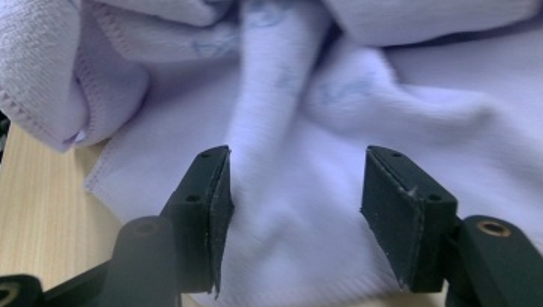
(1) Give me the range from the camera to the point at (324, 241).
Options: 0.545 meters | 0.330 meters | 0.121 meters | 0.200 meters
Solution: 0.121 meters
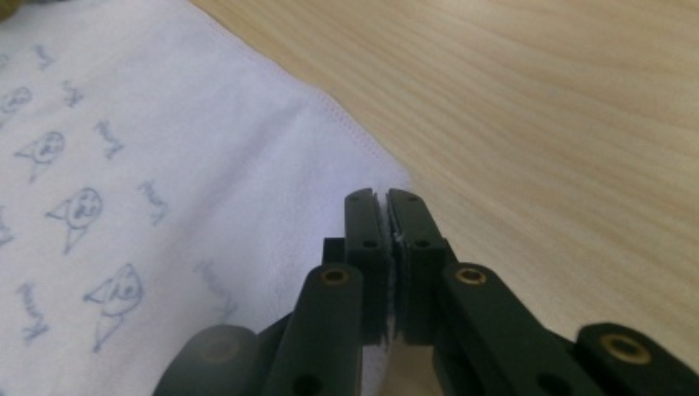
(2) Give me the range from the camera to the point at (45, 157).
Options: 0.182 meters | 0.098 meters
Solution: 0.182 meters
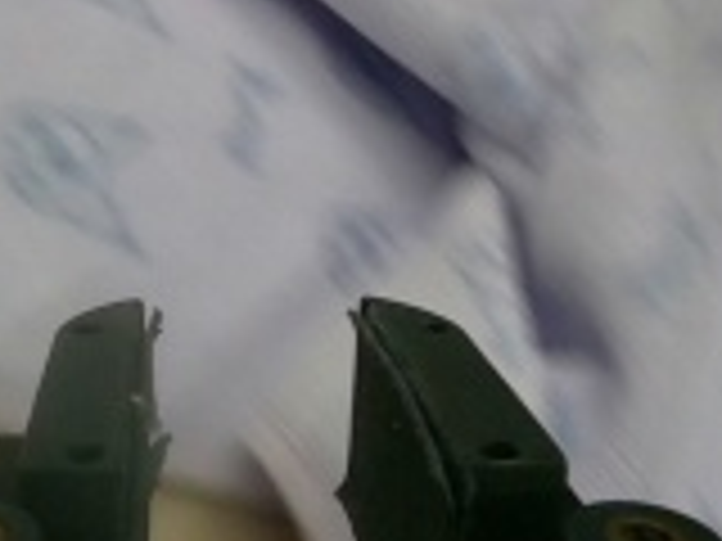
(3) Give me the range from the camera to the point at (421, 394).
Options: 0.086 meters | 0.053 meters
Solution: 0.086 meters
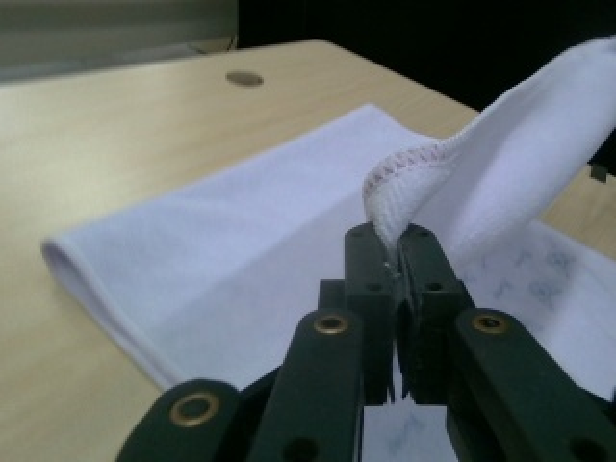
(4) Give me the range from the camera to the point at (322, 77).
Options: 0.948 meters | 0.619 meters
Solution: 0.619 meters
